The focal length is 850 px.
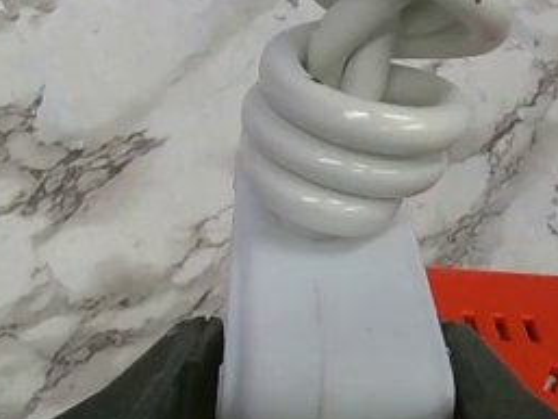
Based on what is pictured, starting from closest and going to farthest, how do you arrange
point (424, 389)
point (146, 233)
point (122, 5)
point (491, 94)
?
point (424, 389)
point (146, 233)
point (122, 5)
point (491, 94)

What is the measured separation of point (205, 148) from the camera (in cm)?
40.6

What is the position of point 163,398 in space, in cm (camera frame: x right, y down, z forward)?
(-1.4, 2.4, 10.9)

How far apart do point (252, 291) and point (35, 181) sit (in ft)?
0.94

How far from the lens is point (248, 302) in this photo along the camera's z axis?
0.382ft

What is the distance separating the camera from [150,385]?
0.367 ft

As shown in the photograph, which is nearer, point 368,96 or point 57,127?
point 368,96

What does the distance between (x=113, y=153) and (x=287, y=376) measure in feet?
0.99

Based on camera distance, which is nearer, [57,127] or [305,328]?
[305,328]

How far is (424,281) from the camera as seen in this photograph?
125mm

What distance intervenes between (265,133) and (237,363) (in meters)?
0.03

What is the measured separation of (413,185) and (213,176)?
28.6 centimetres

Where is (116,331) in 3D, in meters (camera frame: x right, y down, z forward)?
(-0.069, 0.052, 0.372)

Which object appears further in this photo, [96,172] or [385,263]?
[96,172]

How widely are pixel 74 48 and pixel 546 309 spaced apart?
29.7 cm

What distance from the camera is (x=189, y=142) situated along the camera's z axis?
0.41 meters

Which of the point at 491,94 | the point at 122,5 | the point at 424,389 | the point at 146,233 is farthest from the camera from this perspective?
the point at 491,94

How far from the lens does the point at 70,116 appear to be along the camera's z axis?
0.40 meters

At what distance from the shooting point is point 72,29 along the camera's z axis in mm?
412

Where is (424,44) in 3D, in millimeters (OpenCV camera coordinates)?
(21, -23, 119)

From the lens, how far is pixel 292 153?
4.66 inches

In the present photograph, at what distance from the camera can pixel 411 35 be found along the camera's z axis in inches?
4.65

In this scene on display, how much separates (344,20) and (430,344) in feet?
0.15
